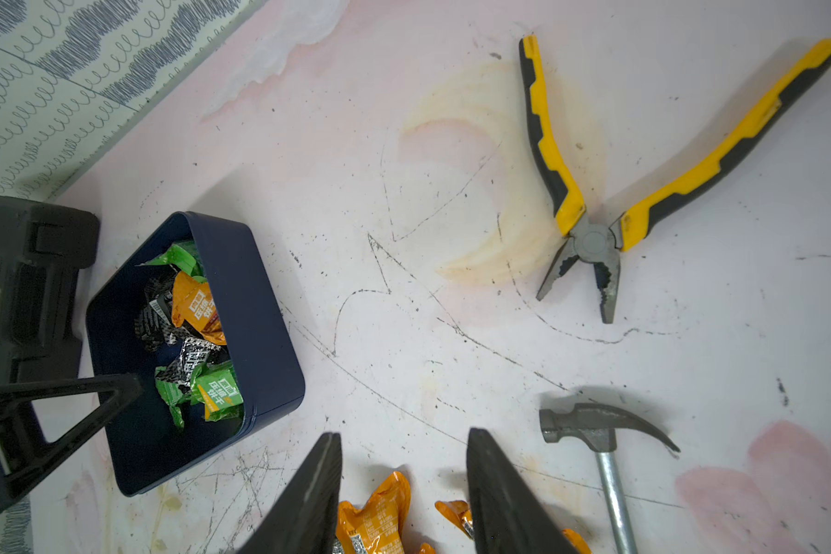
**If someone accidentally deleted half the image and the navy storage box at [151, 448] survived, which half went, right or left?**
right

**If only the right half of the picture were kept, would the orange packet at [194, 308] be cropped out?**
yes

**In photo terms, if a rope tied to the navy storage box at [151, 448] is pulled leftwards, does the navy storage box at [151, 448] move away from the centre or toward the centre?**
away from the centre

**Would pushing the green packet at [181, 255] toward the gripper mean moving it rightward in the camera's view?**
yes

